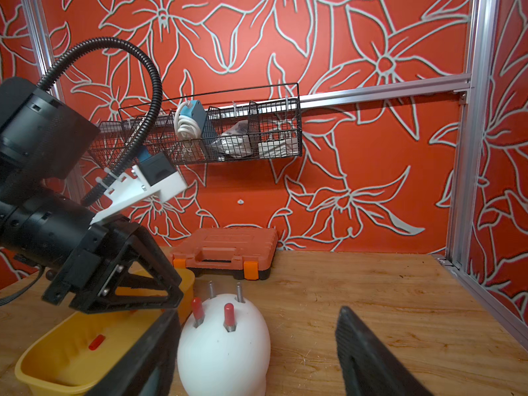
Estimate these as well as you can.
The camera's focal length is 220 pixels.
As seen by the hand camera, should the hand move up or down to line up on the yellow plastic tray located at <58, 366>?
Down

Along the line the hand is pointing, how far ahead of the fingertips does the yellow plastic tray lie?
12.9cm

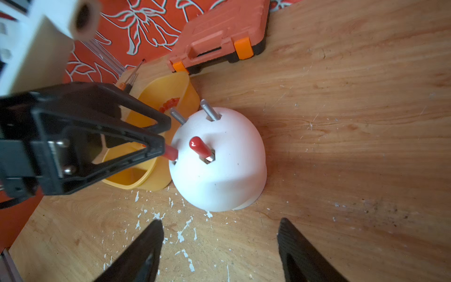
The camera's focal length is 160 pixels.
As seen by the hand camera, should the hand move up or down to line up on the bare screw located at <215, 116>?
Up

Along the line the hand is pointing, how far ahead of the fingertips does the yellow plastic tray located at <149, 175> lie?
13.7cm

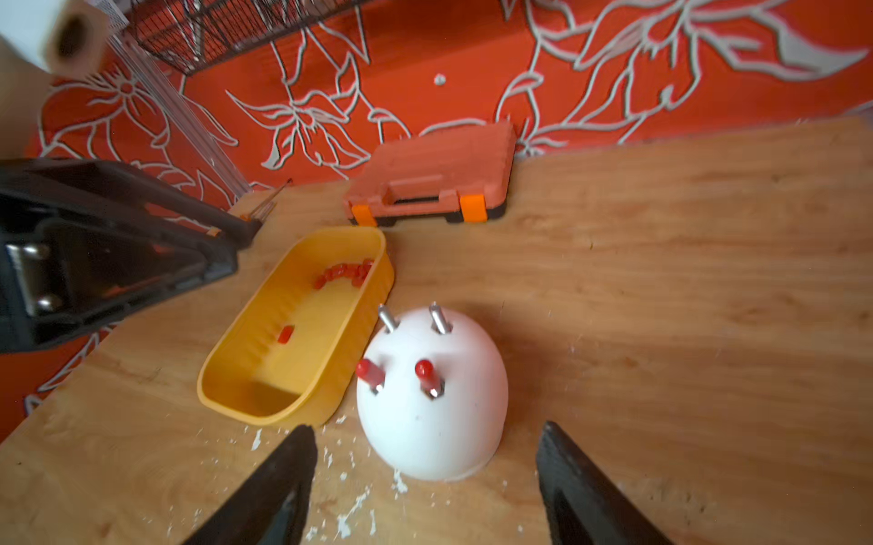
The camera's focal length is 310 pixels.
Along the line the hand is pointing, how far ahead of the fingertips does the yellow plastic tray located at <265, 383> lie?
21.8cm

